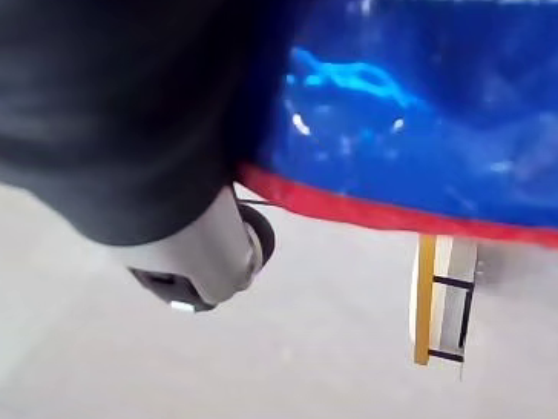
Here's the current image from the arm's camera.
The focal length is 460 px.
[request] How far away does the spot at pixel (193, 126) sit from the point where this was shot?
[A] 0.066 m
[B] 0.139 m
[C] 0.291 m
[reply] A
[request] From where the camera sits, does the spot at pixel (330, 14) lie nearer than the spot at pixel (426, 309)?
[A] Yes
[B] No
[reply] A
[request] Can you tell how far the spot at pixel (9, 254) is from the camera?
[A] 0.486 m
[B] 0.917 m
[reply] B
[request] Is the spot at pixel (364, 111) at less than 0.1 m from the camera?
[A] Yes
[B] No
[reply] A
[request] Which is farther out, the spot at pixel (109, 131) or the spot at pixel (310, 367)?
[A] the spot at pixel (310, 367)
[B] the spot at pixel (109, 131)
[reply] A
